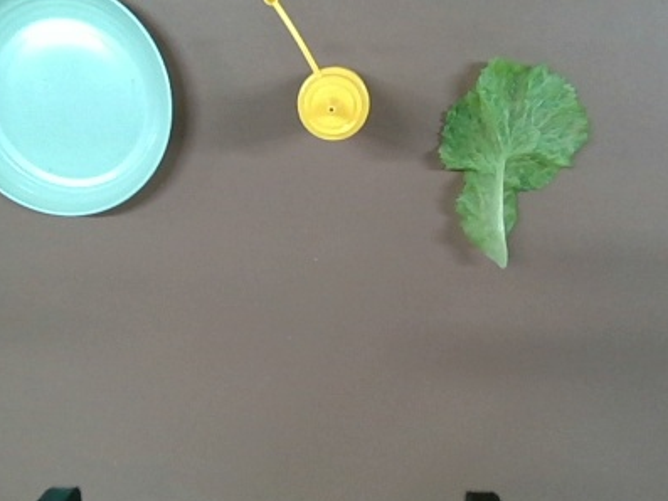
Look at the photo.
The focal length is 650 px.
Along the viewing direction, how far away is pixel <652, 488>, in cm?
66.1 cm
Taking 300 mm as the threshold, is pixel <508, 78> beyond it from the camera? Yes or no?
yes
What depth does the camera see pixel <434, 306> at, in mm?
618 mm
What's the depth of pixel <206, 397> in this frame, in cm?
65.2 cm
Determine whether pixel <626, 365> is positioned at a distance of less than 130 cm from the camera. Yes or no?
yes
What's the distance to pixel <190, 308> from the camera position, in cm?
62.6 cm
